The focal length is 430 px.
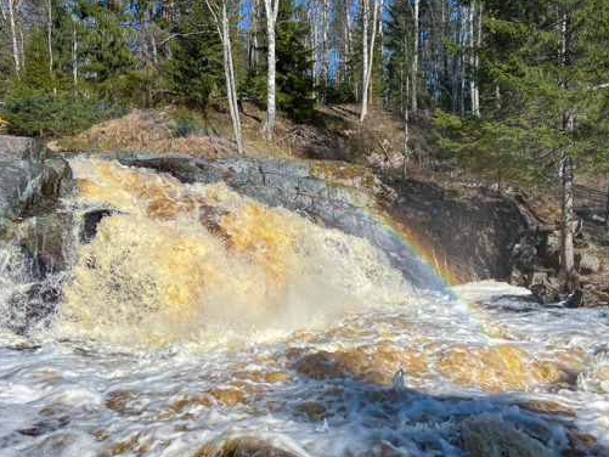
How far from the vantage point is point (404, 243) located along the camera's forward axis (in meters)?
12.4

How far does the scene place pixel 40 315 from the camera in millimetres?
7080

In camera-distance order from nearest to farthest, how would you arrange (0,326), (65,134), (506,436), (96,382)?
(506,436)
(96,382)
(0,326)
(65,134)

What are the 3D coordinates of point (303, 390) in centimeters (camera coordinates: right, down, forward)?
(-2, 195, 512)

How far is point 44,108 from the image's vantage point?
14.3 m

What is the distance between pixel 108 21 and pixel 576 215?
19500 mm

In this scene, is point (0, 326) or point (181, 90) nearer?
point (0, 326)

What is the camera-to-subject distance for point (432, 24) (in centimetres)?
3129

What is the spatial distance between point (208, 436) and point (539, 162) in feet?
36.5

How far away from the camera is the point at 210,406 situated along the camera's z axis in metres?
4.60

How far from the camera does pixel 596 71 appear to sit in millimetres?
10273

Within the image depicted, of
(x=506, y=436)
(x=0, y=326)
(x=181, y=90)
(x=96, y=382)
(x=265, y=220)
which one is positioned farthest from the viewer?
(x=181, y=90)

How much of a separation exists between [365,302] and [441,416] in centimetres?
504

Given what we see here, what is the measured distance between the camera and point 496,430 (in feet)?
12.7

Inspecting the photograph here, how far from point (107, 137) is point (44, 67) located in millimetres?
4988

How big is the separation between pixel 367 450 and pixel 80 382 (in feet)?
11.7

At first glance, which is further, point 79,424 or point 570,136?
point 570,136

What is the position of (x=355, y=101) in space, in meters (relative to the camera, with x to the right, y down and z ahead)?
(3.39, -8.54, 28.83)

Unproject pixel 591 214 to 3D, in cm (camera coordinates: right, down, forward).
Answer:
(957, -47, 1483)

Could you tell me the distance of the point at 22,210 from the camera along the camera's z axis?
8.15m

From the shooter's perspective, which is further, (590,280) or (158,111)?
(158,111)

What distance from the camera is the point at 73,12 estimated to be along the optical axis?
22474 mm

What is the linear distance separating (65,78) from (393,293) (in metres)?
16.6
